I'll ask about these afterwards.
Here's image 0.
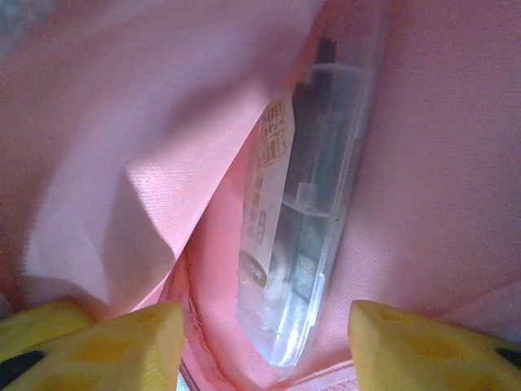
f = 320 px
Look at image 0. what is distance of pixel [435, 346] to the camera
roughly 6.8 cm
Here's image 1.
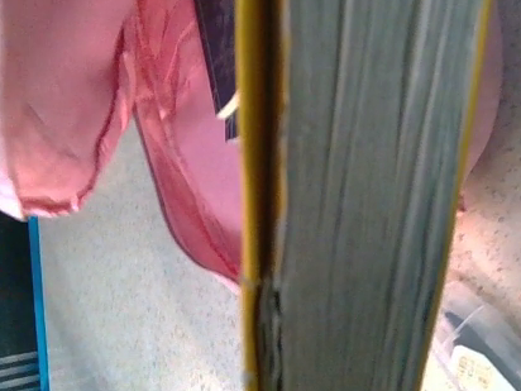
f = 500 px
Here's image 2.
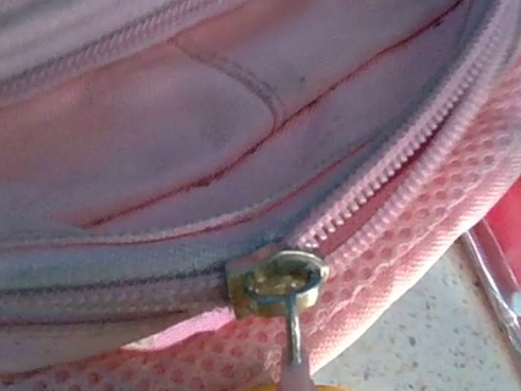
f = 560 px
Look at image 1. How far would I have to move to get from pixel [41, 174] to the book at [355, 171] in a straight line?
roughly 22.4 cm
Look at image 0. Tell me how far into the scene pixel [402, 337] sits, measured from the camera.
roughly 6.8 cm
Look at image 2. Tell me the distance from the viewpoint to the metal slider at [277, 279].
roughly 9.2 cm
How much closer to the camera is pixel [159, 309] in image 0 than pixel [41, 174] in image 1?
16.1 cm
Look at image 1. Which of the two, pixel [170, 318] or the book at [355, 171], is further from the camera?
pixel [170, 318]
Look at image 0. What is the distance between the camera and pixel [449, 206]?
roughly 7.6 cm
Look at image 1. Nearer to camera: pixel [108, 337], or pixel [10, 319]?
pixel [108, 337]
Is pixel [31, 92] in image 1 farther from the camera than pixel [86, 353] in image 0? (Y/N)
Y
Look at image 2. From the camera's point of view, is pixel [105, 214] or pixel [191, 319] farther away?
pixel [105, 214]
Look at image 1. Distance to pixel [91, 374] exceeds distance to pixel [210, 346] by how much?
roughly 19.3 cm
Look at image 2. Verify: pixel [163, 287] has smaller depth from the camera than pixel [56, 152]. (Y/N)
Y
